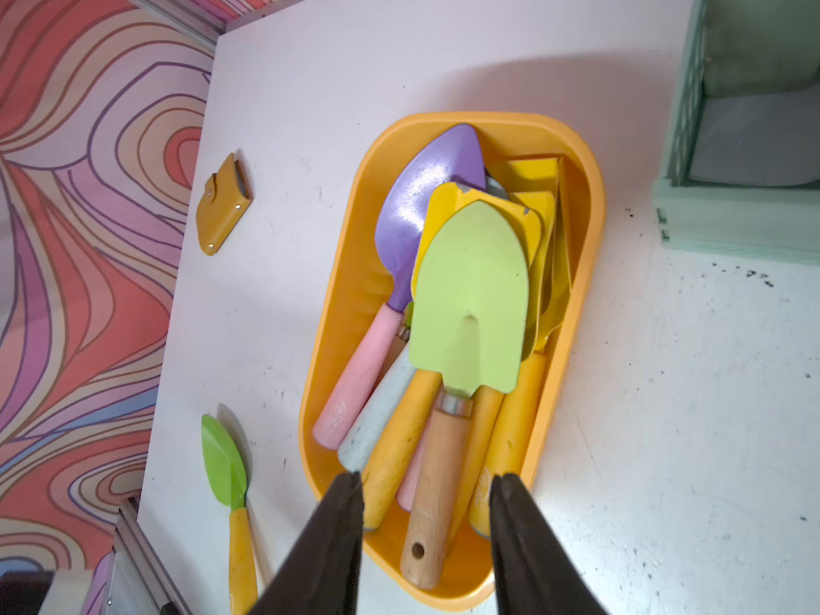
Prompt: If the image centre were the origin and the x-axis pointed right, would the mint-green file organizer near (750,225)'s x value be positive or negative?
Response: Positive.

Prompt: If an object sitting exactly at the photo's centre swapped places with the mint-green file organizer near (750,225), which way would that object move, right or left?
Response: Right.

